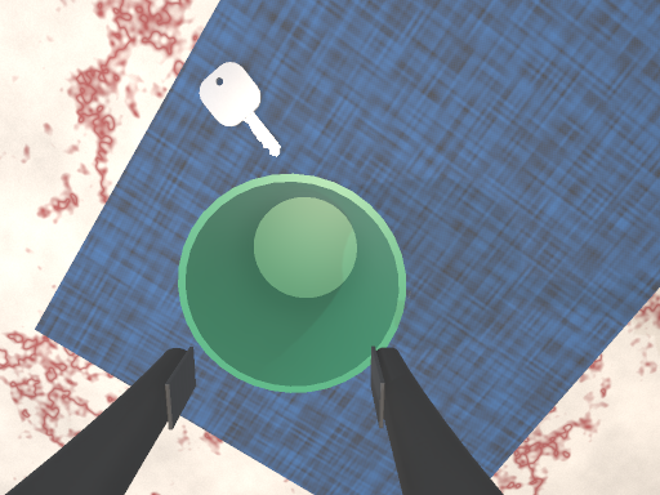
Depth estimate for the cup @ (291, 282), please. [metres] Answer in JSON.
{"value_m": 0.257}
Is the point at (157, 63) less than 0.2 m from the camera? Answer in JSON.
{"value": false}
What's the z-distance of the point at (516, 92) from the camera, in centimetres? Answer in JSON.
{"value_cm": 23.6}
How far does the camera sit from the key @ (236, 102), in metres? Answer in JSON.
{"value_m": 0.237}
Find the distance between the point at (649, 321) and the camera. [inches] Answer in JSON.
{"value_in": 10.3}
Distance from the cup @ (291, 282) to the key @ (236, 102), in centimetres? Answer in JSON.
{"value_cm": 10.3}
